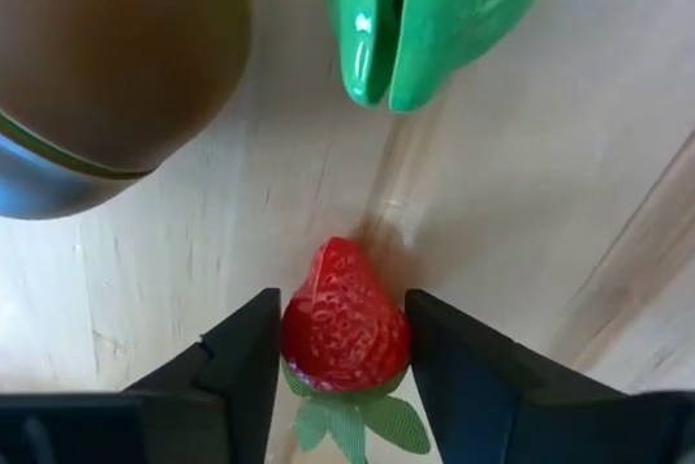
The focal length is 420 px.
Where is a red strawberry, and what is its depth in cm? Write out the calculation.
Position in the image: (345, 333)
Edge pixels: (307, 279), (376, 386)
Apparent size = sqrt((376 - 307)^2 + (386 - 279)^2) = 127 px
Physical size ≈ 2.9 cm
Depth = focal length * physical size / apparent size = 420 * 2.9 / 127 = 9.6 cm
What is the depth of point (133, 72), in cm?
6.4
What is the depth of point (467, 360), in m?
0.071
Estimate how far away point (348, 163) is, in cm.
10.5
